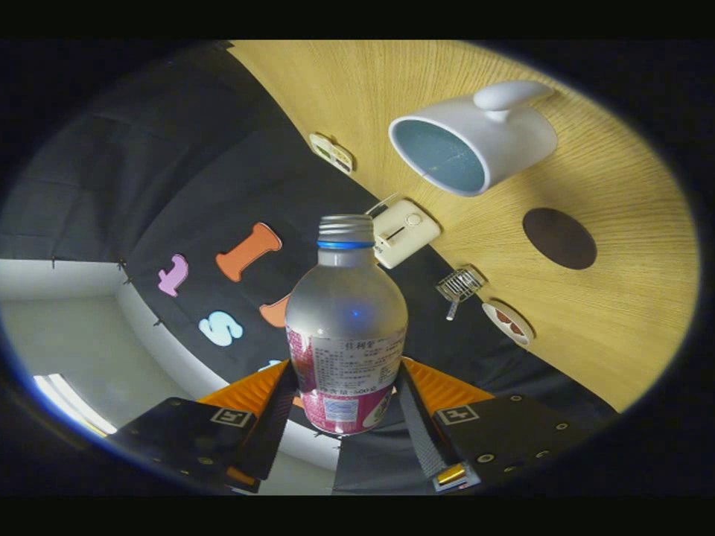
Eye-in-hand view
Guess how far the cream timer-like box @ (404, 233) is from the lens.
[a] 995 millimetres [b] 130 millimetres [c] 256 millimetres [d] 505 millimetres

d

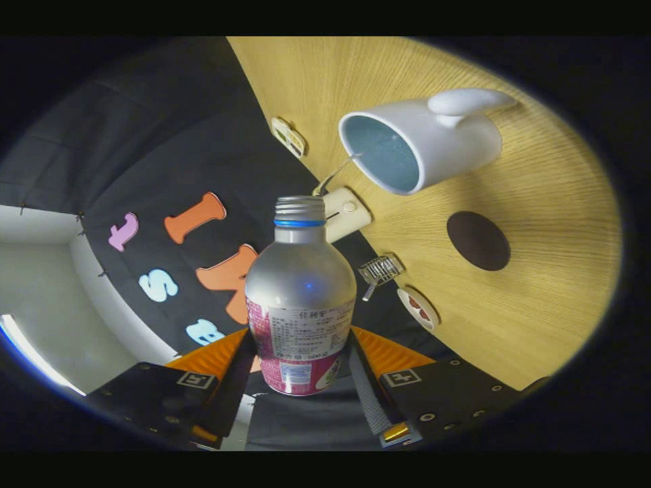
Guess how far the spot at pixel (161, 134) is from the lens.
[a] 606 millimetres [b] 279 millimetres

a

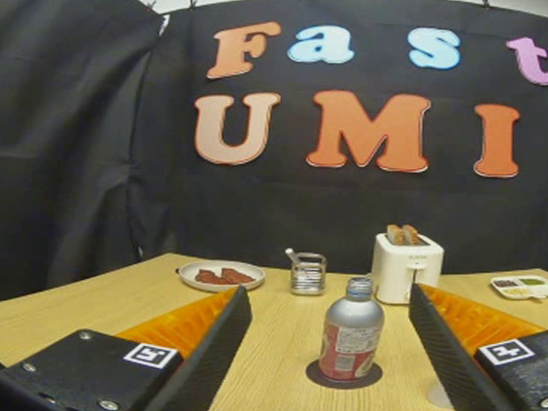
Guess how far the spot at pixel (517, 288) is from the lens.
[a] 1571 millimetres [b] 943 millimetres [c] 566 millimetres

c

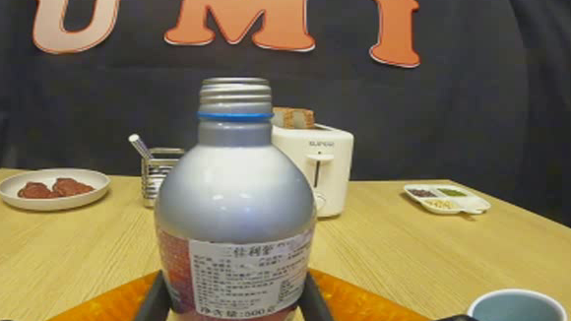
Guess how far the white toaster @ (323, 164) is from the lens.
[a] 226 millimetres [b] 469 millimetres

b

